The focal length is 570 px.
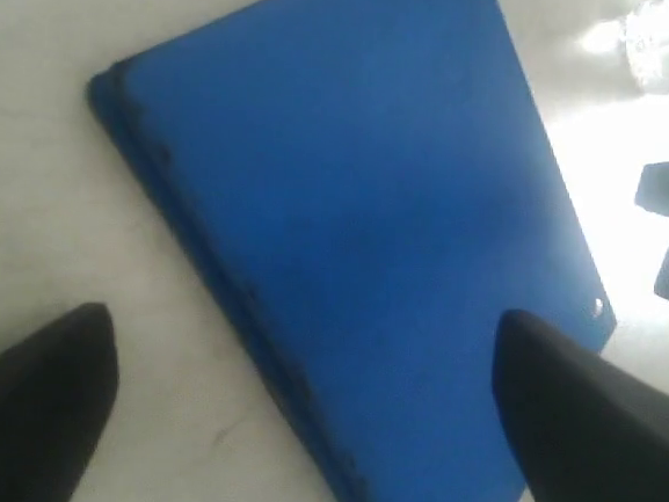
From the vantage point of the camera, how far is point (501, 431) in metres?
0.112

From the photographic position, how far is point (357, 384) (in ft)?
0.524

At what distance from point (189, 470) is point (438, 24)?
158 millimetres

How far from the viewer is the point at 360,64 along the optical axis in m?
0.168

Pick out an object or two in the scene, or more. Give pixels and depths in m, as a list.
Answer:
- binder [356, 208]: 0.163 m

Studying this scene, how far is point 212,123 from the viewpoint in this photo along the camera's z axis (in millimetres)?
137

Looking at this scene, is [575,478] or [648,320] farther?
[648,320]

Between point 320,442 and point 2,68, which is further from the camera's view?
point 320,442

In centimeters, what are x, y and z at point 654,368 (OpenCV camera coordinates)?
(18.4, 6.7, 33.9)

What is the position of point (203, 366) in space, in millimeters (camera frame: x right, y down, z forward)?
(-35, 31, 153)

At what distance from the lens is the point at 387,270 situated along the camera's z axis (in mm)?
170

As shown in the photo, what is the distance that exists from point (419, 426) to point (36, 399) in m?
0.117

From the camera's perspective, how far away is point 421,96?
0.185 m

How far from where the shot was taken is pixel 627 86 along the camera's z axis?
348 mm

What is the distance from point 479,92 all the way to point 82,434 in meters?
0.169

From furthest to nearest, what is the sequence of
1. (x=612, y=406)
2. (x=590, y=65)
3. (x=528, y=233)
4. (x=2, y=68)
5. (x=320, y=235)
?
(x=590, y=65) → (x=528, y=233) → (x=320, y=235) → (x=2, y=68) → (x=612, y=406)

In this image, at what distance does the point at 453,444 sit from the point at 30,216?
0.450ft

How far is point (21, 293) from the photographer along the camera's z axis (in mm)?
125
